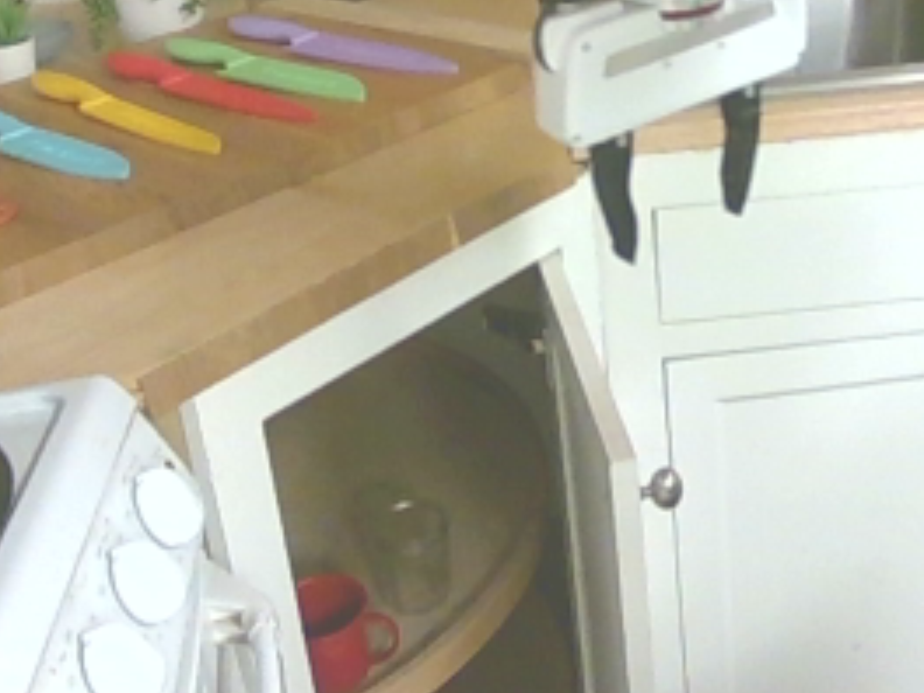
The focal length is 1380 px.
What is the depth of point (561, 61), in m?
0.809
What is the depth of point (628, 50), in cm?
83.5
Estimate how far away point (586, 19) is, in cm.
81.4
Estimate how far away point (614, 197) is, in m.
0.886
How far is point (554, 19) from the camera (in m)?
0.809
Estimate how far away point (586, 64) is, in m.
0.815
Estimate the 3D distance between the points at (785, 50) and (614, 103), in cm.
14.1
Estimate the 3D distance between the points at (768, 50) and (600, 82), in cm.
13.6
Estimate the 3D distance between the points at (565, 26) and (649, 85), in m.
0.071
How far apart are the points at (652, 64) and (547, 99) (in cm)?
7.0
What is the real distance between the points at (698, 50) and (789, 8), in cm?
7.7
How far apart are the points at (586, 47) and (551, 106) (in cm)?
4.3
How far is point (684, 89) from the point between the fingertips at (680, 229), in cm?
11.2
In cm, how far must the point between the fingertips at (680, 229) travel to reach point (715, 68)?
12.0
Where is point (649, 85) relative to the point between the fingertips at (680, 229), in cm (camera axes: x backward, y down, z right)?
8.3, -9.2, -2.4
